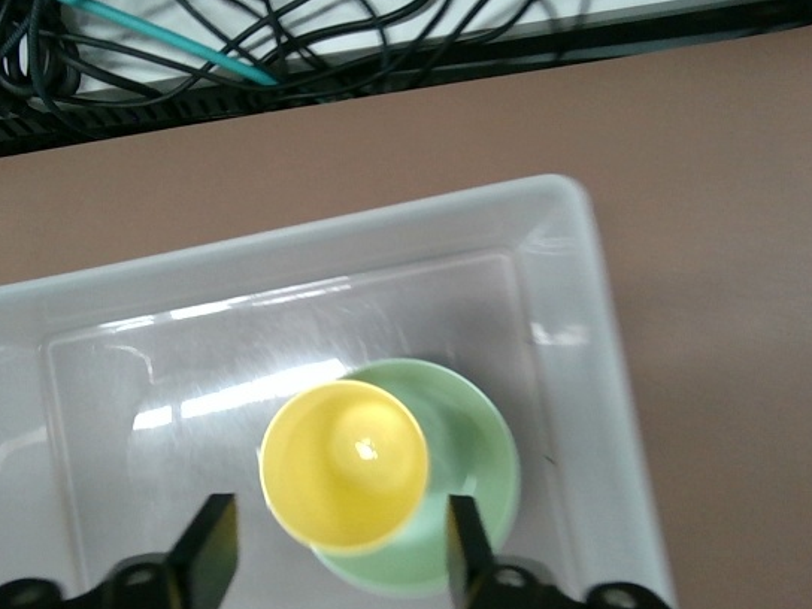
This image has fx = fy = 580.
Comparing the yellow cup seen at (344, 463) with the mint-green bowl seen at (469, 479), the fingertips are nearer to the yellow cup.
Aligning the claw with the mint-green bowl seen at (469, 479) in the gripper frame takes 0.064 m to the right and 0.042 m down.
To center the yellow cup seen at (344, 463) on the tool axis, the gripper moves 0.007 m to the left and 0.025 m down.
